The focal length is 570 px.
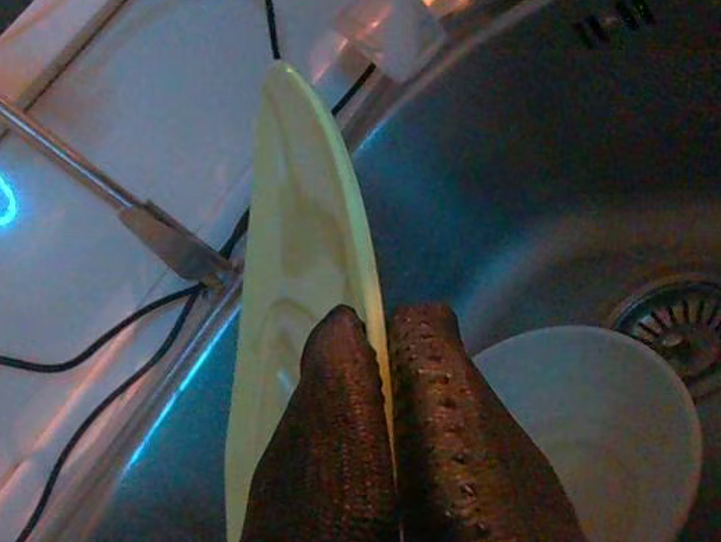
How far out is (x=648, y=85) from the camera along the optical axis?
33.9 cm

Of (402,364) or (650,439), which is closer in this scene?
(402,364)

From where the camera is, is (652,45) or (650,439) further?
(652,45)

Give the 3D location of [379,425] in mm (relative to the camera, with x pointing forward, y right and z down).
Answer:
(68, 2, 19)

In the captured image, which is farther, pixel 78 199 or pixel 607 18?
pixel 78 199

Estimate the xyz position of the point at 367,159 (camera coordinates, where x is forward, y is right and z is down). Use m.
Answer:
(0.434, 0.005, -0.085)

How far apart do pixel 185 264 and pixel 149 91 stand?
16.4cm

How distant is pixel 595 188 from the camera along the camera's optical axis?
1.382ft

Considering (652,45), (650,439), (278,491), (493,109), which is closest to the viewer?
(278,491)

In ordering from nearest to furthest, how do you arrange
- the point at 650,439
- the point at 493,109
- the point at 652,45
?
the point at 650,439 → the point at 652,45 → the point at 493,109

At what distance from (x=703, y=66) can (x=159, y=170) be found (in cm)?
39.0

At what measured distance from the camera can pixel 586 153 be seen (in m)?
0.404

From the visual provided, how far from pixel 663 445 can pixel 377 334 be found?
0.236 meters

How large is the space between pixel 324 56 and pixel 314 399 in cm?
51.3

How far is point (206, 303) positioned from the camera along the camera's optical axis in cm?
44.7

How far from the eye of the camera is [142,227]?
0.388m

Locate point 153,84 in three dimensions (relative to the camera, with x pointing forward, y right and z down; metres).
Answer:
(0.466, -0.173, -0.156)

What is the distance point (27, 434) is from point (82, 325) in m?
0.097

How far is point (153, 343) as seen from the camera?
1.496ft

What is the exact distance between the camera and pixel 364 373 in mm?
76

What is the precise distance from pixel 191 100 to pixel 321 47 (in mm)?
137

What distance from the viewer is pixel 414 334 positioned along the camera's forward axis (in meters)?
0.081

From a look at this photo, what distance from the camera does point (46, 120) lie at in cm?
42.9
